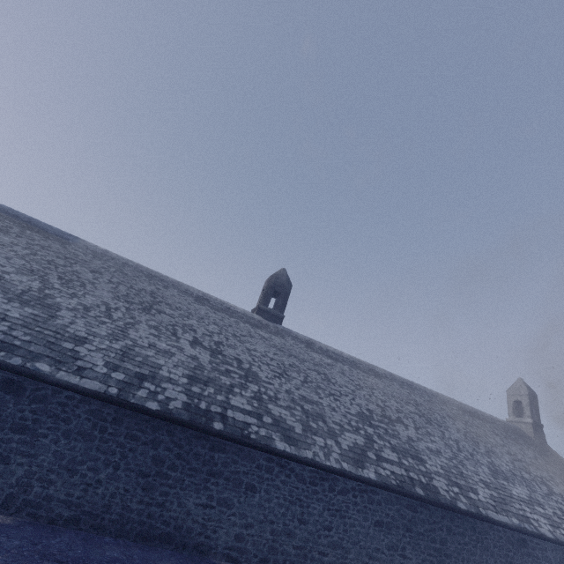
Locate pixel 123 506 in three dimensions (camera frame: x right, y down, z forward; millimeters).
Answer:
(-4060, 5757, 7238)

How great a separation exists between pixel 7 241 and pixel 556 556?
26.2 metres

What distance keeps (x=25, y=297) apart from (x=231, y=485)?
29.7ft

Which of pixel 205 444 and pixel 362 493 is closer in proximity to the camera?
pixel 205 444

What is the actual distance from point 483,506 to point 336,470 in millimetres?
7216

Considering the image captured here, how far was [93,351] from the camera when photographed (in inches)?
349

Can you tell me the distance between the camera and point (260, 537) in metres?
8.10

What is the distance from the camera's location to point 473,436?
54.9ft

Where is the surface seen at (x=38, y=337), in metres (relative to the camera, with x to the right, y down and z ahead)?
(-7.22, 1.63, 8.36)

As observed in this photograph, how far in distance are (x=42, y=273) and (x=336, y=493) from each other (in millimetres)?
13391

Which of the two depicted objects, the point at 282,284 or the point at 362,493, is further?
the point at 282,284

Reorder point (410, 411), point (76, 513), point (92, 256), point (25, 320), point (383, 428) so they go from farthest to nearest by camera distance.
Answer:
point (410, 411) > point (92, 256) > point (383, 428) > point (25, 320) > point (76, 513)

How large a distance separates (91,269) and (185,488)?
10.2 meters

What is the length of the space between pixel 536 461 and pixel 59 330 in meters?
26.7

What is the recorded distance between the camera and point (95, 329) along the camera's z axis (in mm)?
9734

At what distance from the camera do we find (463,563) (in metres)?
10.1

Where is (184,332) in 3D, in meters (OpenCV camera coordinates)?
(-4.20, 2.19, 12.16)

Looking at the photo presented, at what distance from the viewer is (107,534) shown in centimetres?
695

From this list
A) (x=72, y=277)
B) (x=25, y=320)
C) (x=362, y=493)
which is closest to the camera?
(x=25, y=320)

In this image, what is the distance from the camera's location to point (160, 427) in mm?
8109

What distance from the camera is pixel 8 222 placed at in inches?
516

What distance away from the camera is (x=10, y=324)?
325 inches

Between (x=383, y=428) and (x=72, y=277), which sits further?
(x=383, y=428)
